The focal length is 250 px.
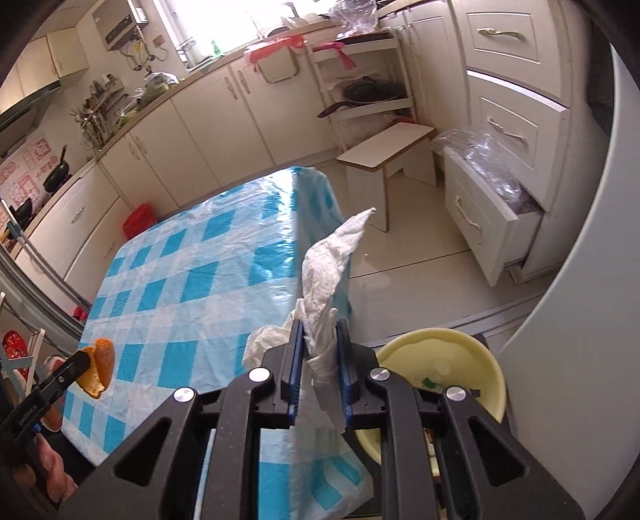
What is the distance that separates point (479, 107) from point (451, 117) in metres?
0.19

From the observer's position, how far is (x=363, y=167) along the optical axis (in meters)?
0.68

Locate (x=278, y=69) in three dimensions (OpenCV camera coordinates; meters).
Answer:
(-0.180, -0.861, 0.796)

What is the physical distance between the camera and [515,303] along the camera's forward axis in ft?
1.72

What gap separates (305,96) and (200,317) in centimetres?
115.9

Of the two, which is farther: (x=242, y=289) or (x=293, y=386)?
(x=242, y=289)

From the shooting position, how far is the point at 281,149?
1219mm

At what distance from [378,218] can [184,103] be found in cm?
115.7

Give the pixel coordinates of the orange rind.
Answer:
(100, 366)

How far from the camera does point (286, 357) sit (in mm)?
90

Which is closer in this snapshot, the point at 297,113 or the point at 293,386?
the point at 293,386

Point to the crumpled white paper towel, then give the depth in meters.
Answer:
(326, 288), 0.101 meters

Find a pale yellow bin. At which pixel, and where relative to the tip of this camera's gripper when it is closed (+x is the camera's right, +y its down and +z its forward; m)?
(452, 360), offset (0.211, 0.111, 0.207)

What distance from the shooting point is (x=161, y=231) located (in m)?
0.44

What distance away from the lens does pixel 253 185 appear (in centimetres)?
40.9

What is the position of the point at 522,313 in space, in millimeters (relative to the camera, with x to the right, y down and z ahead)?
(556, 124, 499)

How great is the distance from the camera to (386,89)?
2.722ft

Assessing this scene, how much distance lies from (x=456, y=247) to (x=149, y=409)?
837mm

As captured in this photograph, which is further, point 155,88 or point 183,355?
point 155,88

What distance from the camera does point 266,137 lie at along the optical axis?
1.16m
